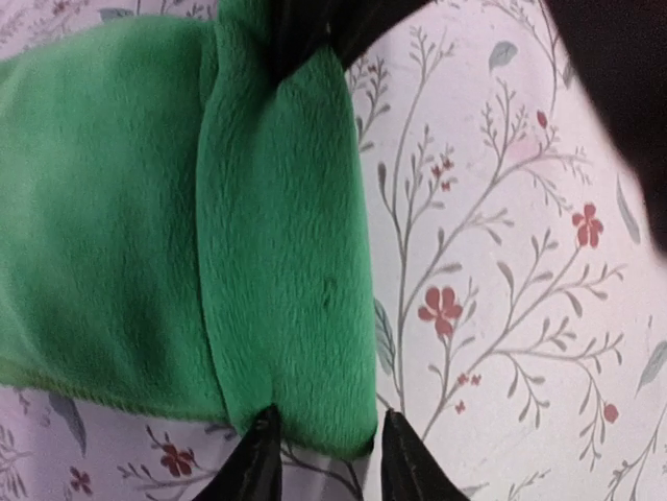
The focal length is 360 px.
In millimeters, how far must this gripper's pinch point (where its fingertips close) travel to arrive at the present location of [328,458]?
18

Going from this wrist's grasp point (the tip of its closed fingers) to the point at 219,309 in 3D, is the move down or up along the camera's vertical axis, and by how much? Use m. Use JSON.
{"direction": "up", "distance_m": 0.036}

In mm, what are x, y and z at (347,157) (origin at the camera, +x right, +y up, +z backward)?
(4, 21, -85)

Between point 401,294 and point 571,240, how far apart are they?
0.073m

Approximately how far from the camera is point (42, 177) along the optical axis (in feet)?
0.336

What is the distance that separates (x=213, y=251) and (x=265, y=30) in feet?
0.223

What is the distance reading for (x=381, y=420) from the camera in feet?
0.339

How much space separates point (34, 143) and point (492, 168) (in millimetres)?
181

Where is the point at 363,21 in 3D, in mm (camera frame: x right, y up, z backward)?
(9, 59, -81)

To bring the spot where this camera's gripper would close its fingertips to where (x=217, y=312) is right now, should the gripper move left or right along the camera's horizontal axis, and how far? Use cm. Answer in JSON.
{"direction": "left", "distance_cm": 2.9}

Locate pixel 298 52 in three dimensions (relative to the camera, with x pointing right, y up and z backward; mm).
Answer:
(-9, 52, -87)

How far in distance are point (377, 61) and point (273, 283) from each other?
100mm

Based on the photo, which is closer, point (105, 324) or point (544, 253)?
point (105, 324)

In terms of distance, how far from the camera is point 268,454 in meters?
0.073

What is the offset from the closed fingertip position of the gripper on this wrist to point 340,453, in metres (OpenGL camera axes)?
(0.002, -0.005, 0.008)

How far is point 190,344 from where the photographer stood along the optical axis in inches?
3.62

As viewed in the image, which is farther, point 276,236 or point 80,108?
point 80,108

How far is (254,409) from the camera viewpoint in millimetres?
86

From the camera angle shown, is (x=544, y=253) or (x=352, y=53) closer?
(x=352, y=53)

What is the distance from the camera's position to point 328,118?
86mm

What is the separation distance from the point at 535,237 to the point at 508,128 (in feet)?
0.145

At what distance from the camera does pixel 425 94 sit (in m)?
0.126

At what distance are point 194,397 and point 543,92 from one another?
0.585 feet

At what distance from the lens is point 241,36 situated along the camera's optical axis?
0.093m

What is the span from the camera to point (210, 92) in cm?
9.6
